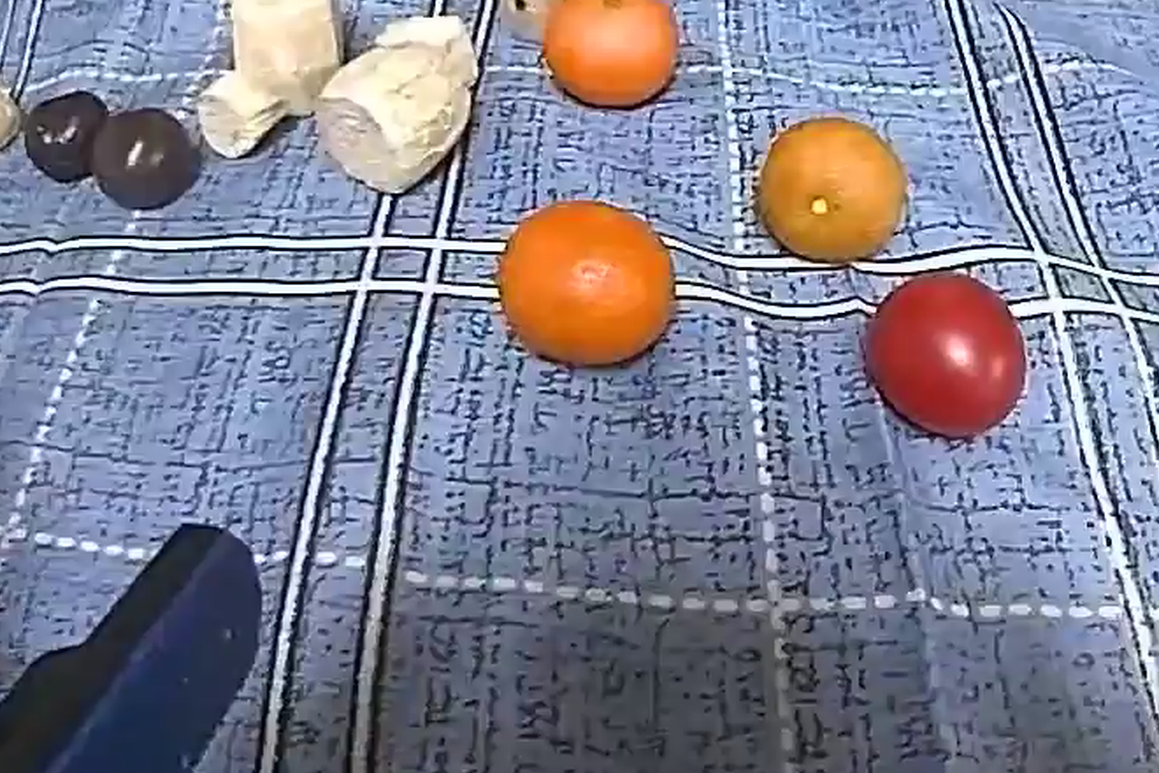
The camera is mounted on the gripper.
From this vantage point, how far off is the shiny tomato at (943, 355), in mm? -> 200 mm or so.
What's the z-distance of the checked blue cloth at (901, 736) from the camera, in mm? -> It's 163 mm away.
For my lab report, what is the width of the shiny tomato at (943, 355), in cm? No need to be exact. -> Approximately 3 cm.
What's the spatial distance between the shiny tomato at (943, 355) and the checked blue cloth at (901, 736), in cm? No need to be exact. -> About 7 cm.
